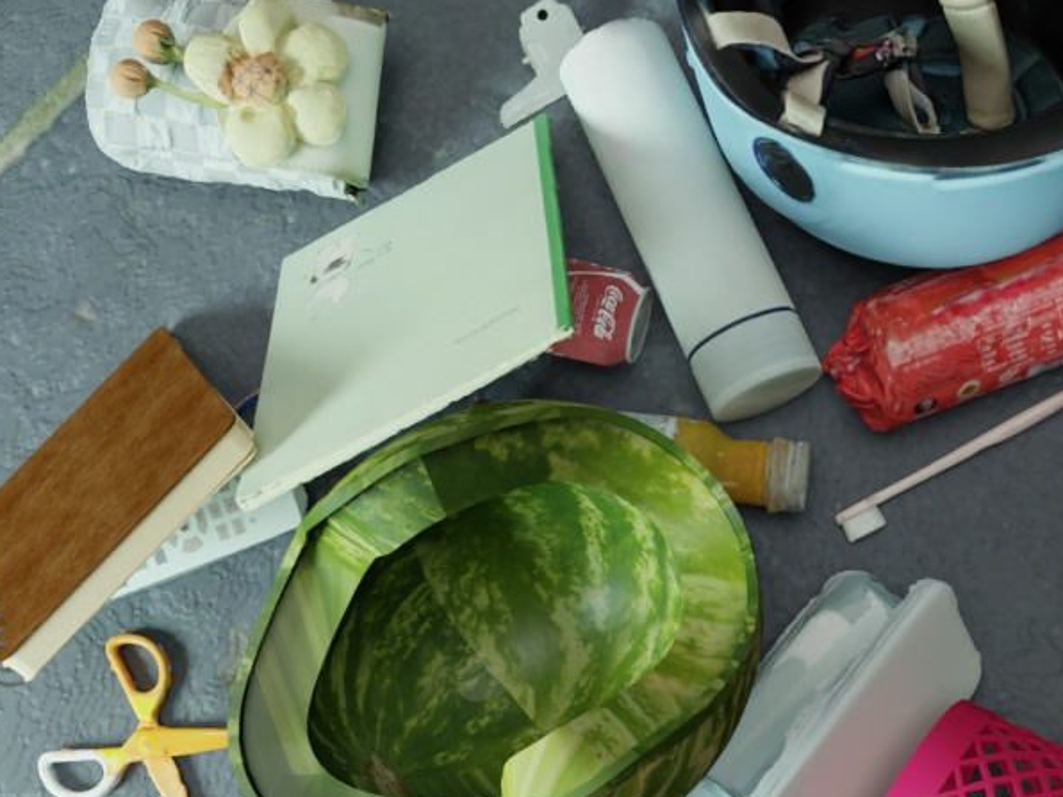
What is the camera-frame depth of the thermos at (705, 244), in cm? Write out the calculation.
Opposite edges: (598, 28), (774, 410)
True span parallel to the image plane ≈ 23.4 cm
Apparent span = √((774 - 598)² + (410 - 28)²) = 421 px
Focal length ≈ 1640 px
Depth = focal length × true span / apparent span = 1640 × 23.4 / 421 = 91.2 cm
